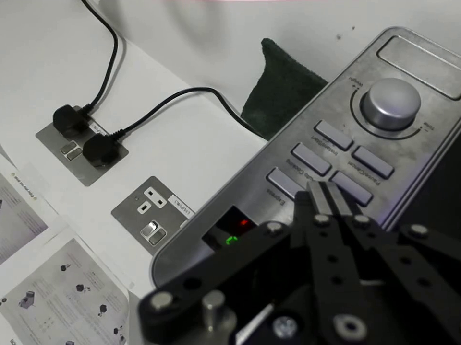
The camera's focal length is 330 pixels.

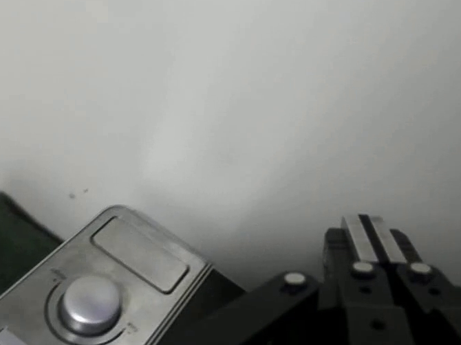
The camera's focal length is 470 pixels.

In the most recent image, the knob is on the left.
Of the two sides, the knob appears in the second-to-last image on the right.
